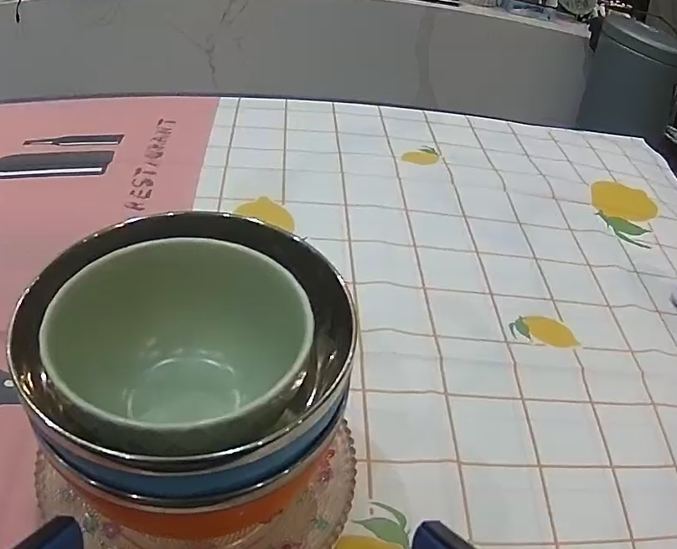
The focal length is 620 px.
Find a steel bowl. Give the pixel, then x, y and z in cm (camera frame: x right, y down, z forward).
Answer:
(325, 310), at (-0.5, 1.4, 23.7)

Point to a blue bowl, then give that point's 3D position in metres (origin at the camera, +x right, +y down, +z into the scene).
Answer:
(176, 482), at (-0.051, 0.066, 0.189)

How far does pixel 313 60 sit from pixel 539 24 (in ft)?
2.08

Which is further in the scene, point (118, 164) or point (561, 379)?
point (118, 164)

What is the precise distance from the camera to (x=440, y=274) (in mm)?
463

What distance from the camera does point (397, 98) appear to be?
172.5 cm

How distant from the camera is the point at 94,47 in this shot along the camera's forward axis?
155.6 cm

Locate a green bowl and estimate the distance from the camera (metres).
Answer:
(176,344), 0.260 metres

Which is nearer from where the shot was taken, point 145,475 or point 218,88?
point 145,475

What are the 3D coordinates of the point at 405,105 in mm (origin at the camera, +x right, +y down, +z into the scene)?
(195, -482, 1735)

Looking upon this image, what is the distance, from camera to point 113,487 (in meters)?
0.19

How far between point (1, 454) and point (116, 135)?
1.232 ft

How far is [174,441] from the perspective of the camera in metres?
0.19

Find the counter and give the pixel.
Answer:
(509, 252)

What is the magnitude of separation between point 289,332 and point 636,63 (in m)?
1.53

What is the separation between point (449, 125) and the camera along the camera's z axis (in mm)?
676

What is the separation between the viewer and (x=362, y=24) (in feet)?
5.22

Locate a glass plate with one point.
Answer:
(325, 528)

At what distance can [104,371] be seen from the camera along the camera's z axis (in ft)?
0.76

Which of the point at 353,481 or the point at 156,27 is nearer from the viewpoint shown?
the point at 353,481

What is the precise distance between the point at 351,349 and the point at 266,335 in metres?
0.04

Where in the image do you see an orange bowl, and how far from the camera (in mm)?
[193, 524], 208 mm

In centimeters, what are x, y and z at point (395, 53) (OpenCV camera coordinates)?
(16.6, -60.5, 164.4)
